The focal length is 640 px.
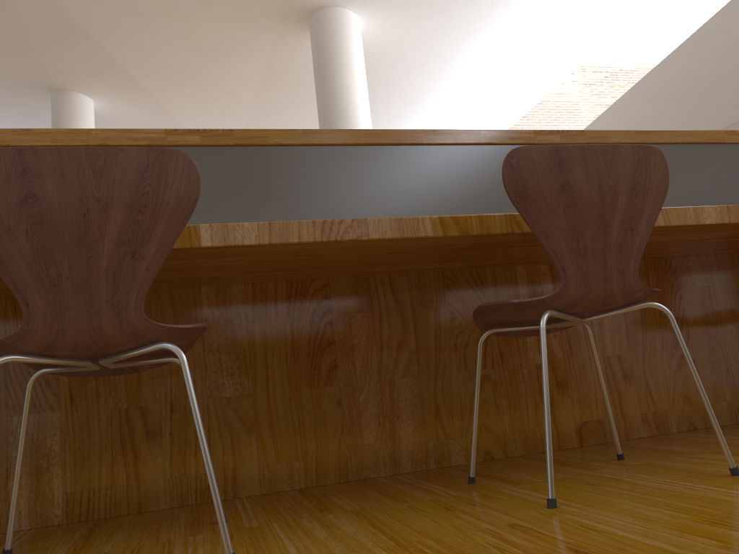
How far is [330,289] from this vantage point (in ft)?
5.92

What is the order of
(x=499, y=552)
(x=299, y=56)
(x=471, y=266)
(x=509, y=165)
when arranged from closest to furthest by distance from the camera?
(x=499, y=552)
(x=509, y=165)
(x=471, y=266)
(x=299, y=56)

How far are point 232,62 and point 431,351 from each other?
16.5 ft

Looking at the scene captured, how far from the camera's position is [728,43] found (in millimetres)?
3584

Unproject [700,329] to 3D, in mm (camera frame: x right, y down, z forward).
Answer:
(1083, 171, 2095)

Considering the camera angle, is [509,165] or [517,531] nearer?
[517,531]

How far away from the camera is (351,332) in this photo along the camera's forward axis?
1797mm

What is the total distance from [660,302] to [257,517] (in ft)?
4.75

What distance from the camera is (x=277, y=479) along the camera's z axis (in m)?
1.67

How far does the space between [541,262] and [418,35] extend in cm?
416

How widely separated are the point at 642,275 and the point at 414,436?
3.06 feet

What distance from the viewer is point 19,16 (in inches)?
214

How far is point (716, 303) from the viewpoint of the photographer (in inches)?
84.0

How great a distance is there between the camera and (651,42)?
4336 millimetres

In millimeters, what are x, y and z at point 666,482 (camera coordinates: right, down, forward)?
(583, 404, 1256)

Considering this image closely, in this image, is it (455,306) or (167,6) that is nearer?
(455,306)

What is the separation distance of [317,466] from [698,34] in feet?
11.6

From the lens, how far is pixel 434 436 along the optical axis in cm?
180

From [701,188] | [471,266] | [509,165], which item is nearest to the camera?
[509,165]

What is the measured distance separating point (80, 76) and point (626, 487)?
22.0 ft

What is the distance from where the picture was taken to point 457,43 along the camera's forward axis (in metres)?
5.68

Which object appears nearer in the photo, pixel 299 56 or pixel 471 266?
pixel 471 266

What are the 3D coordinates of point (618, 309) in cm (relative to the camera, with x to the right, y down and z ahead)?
(53, 7, 135)
